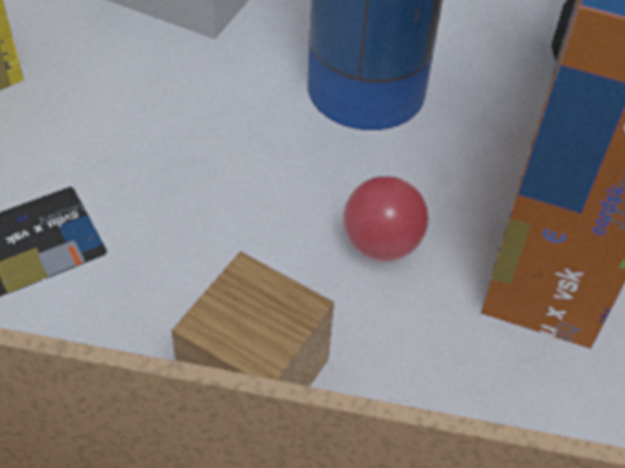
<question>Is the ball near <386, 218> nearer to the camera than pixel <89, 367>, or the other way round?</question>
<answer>pixel <89, 367></answer>
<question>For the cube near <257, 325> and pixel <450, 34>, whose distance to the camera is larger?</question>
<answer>pixel <450, 34></answer>
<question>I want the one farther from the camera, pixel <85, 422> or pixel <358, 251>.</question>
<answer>pixel <358, 251></answer>
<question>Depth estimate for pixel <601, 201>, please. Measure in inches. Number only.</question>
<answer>15.7</answer>
